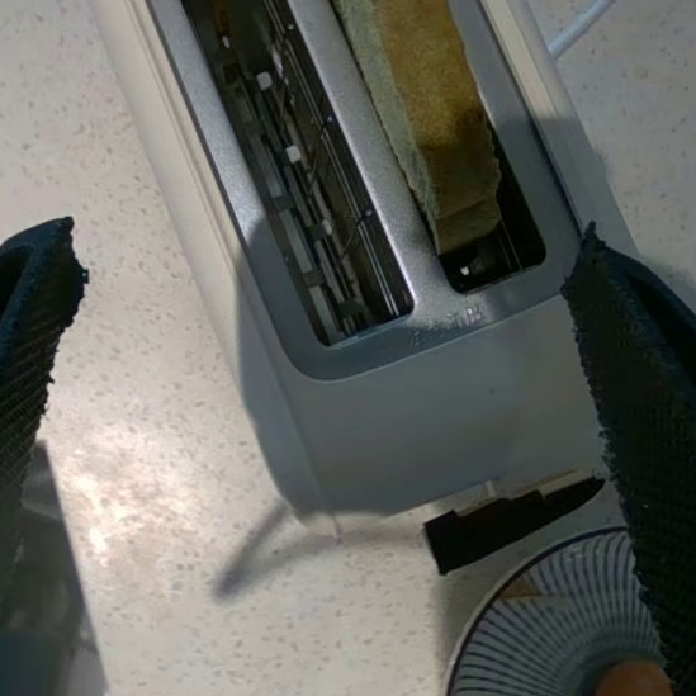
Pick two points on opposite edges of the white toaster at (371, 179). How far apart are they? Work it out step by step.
Physical size ≈ 12.4 cm
Endpoints: (184, 251), (570, 104)
Apparent size = √((570 - 184)² + (251 - 104)²) = 413 px
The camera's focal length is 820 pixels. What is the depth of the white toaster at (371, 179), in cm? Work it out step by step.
Depth = focal length × physical size / apparent size = 820 × 12.4 / 413 = 24.6 cm
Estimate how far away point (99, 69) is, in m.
0.418
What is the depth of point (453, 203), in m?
0.195
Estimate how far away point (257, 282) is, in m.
0.242
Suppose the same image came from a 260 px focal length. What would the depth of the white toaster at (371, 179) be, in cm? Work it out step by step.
Depth = focal length × physical size / apparent size = 260 × 12.4 / 413 = 7.8 cm
